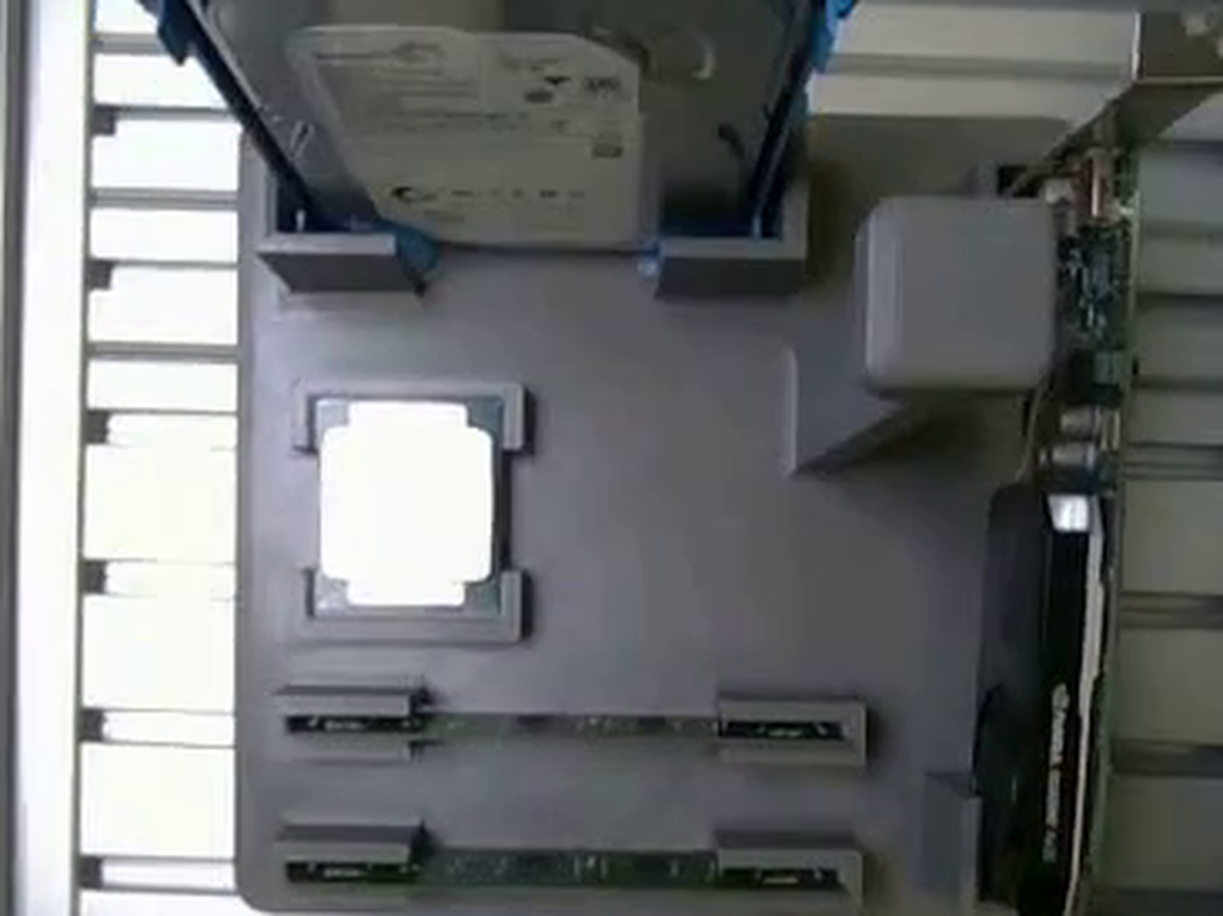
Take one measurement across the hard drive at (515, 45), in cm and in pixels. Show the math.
Real size ≈ 10.9 cm
Endpoints: (178, 45), (827, 45)
Apparent size = 827 − 178 = 649 px
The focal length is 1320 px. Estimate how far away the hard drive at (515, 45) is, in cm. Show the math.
Distance from the camera = focal length × real size / apparent size = 1320 × 10.9 / 649 = 22.2 cm
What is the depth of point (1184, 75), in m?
0.214
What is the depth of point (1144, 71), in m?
0.215
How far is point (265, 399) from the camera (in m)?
0.338
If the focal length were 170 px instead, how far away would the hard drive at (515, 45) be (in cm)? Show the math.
Distance from the camera = focal length × real size / apparent size = 170 × 10.9 / 649 = 2.9 cm
